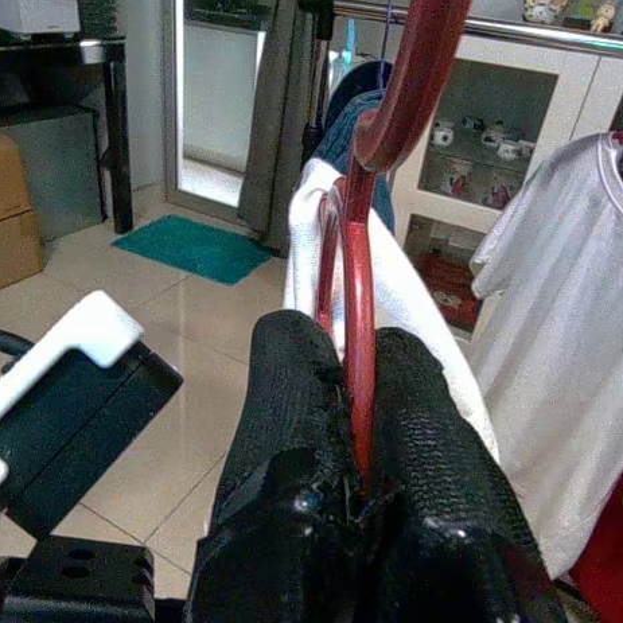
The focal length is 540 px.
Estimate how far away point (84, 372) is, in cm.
11.8
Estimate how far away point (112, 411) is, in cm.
12.2
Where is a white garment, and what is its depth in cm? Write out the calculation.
Location: (600, 359)
Edge pixels: (600, 136), (600, 509)
Apparent size = 509 - 136 = 373 px
Actual size ~ 45.9 cm
Depth = focal length * actual size / apparent size = 540 * 45.9 / 373 = 66.5 cm
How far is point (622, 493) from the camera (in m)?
0.690
